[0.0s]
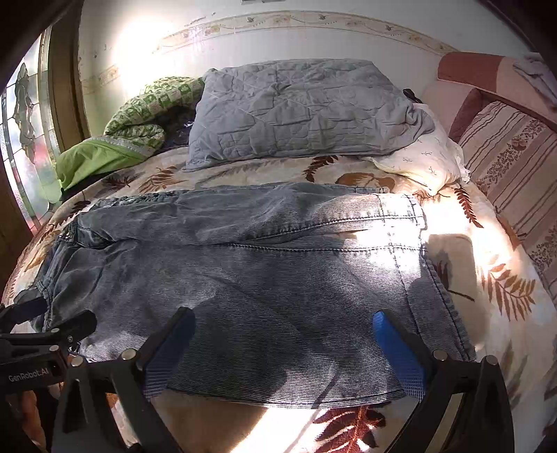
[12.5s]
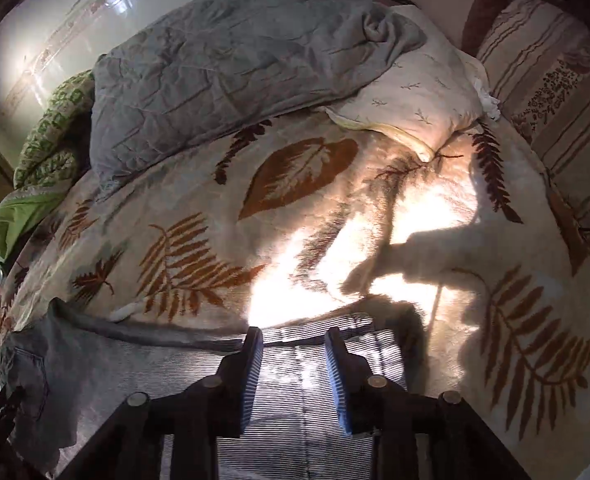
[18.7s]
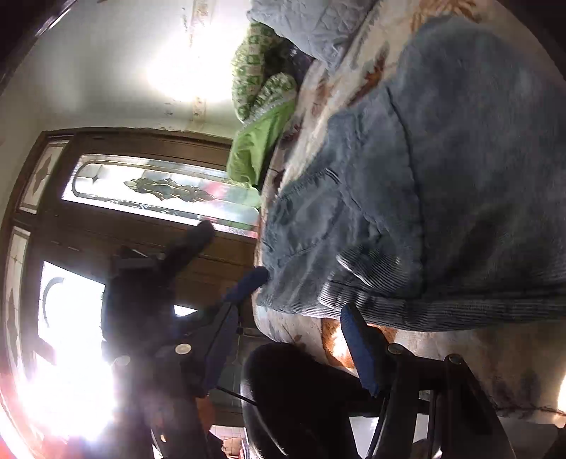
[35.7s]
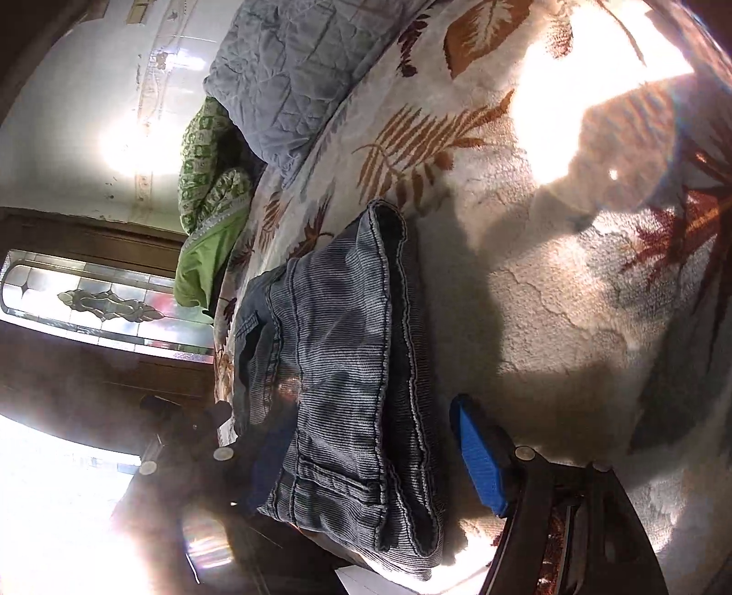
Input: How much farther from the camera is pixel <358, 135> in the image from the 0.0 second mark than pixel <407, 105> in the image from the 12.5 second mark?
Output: 166 millimeters.
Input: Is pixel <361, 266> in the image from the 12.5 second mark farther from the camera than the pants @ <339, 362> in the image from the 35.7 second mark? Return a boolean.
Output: True
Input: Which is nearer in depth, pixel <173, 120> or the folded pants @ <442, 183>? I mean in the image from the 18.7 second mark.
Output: The folded pants @ <442, 183>.
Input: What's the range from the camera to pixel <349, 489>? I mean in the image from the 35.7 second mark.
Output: 116 millimeters.
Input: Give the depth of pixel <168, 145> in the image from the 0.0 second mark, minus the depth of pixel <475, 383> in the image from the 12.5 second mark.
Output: 475 millimeters.
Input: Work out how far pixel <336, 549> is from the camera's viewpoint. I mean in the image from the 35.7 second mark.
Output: 198 millimeters.
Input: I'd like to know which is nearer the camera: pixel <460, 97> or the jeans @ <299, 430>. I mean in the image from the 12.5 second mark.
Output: The jeans @ <299, 430>.
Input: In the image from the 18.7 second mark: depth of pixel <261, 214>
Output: 720 millimeters.
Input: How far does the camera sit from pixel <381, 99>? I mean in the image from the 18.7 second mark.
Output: 142 millimeters.
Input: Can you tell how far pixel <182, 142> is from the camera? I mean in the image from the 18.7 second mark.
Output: 1113 millimeters.
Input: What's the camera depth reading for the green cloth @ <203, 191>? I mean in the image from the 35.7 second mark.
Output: 570 millimeters.
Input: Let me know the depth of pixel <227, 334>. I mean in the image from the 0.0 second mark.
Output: 167 millimeters.
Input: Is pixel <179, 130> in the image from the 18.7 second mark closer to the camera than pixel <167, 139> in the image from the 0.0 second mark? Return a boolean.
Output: False
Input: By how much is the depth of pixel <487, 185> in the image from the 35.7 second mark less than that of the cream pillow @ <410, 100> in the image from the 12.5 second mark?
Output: 139 millimeters.
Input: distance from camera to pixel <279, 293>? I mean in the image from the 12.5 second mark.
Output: 203 millimeters.
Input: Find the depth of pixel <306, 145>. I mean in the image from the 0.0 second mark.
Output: 465 millimeters.
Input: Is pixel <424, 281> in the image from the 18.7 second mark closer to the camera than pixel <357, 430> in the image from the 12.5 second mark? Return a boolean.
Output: False
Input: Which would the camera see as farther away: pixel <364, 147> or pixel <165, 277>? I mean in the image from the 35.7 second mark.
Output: Pixel <165, 277>.
